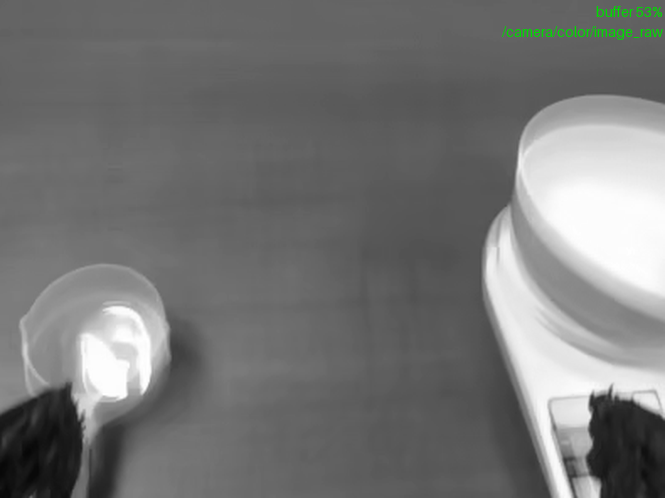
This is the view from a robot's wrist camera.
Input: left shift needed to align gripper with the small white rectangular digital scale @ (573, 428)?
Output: no
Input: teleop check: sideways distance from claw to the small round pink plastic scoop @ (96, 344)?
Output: 144 mm left, roughly.
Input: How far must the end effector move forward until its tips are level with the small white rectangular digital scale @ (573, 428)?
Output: Around 146 mm to go.
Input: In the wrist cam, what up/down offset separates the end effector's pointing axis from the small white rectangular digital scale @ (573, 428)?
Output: 155 mm down in the wrist view.
